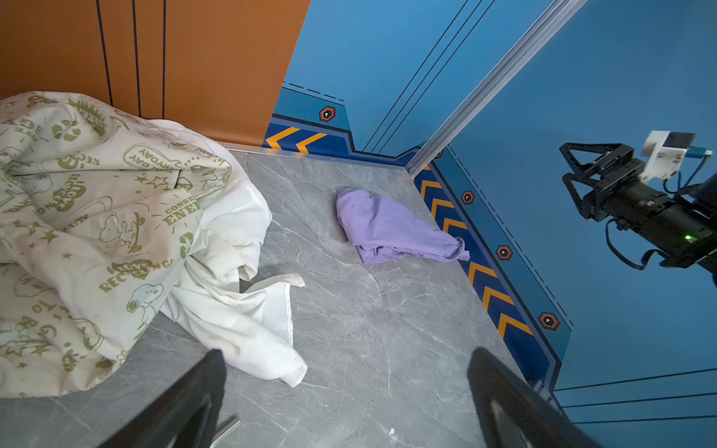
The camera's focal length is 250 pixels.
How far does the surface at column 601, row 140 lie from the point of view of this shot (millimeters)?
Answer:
around 590 mm
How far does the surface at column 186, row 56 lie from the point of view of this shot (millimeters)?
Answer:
around 424 mm
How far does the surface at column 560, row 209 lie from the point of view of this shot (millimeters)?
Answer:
around 655 mm
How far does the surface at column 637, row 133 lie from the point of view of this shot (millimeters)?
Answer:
around 546 mm
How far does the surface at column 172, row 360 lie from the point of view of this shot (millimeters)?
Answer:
around 324 mm
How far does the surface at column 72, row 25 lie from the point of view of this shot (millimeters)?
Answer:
around 345 mm
